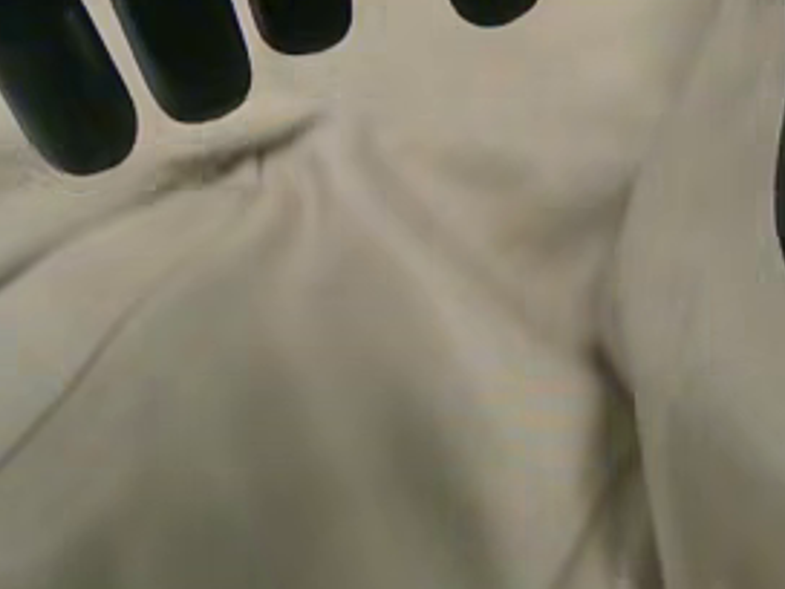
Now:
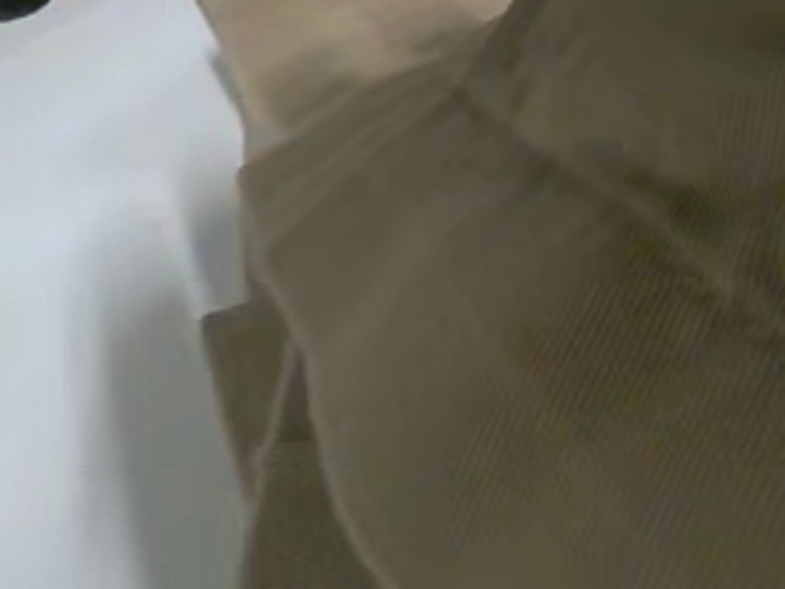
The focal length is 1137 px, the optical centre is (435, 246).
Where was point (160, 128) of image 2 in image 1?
out of view
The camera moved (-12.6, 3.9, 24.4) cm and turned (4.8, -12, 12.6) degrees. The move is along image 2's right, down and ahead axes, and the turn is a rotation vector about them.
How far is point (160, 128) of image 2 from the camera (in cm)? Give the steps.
Same point in image 1: out of view, so can't triangulate
Depth by eye ≈ 27.8 cm
